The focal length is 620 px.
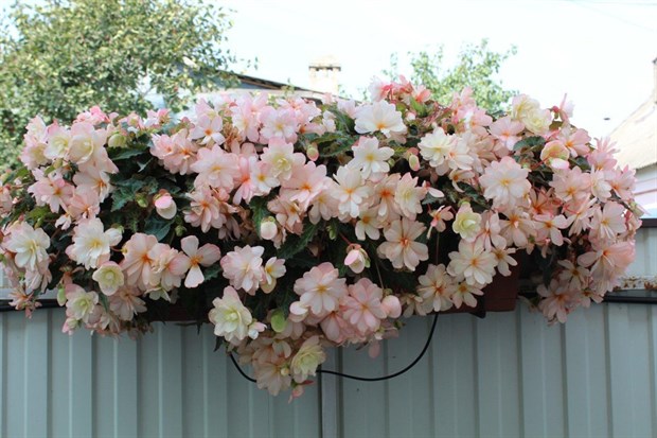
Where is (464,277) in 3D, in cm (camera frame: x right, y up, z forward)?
(22, -10, 102)

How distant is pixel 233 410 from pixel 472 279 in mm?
707

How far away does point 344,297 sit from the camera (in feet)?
3.20

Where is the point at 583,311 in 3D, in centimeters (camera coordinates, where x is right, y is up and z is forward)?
(61, -22, 149)

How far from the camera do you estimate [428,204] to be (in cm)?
103

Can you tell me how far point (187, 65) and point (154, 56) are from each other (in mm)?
344

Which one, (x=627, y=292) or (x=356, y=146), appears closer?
(x=356, y=146)

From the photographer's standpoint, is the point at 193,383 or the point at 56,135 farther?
the point at 193,383

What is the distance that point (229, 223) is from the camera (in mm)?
1010

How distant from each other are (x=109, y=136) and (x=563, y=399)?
117 cm

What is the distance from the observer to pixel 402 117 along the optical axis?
112 centimetres

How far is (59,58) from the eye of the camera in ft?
16.9

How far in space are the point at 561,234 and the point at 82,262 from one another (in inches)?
30.7

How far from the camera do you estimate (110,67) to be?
5234 millimetres

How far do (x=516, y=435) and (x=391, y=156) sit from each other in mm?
842

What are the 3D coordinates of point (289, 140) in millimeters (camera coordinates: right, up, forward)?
(-66, 134, 1061)

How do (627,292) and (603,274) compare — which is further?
(627,292)

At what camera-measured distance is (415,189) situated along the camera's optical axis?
979 millimetres

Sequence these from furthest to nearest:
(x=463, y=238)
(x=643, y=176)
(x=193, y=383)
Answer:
1. (x=643, y=176)
2. (x=193, y=383)
3. (x=463, y=238)

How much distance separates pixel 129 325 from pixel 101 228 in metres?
0.28

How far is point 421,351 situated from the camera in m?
1.46

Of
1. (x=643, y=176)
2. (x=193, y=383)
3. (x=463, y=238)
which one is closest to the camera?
(x=463, y=238)

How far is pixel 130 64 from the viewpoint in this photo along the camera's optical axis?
5.47 metres
